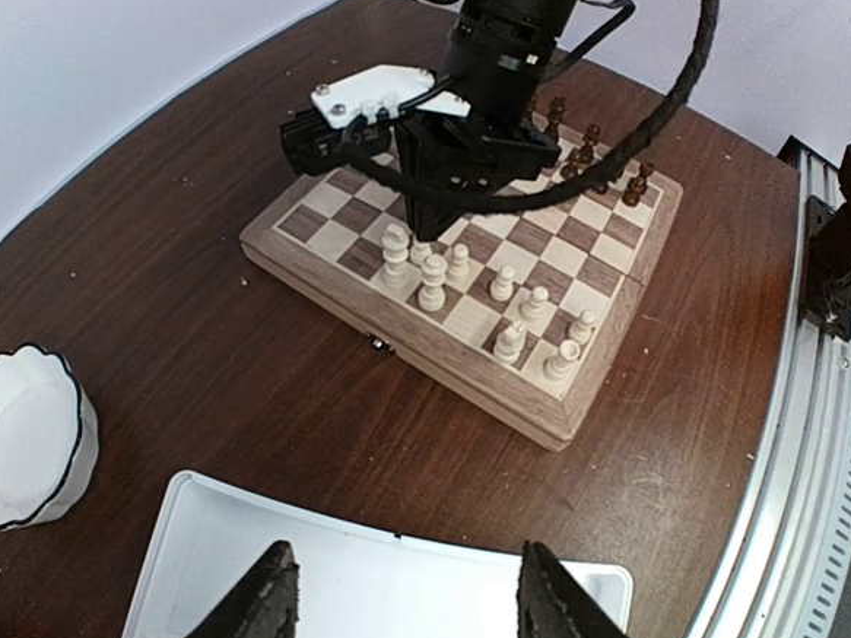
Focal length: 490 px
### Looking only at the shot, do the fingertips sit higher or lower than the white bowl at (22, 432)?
lower

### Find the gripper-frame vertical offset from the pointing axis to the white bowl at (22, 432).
12.1 cm down

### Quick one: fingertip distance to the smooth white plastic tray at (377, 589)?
20.2 cm

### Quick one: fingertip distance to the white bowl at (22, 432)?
36.5 cm

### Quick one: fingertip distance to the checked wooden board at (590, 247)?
32.4 cm

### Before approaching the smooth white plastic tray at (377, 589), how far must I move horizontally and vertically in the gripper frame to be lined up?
1.8 cm to the left, 17.0 cm down

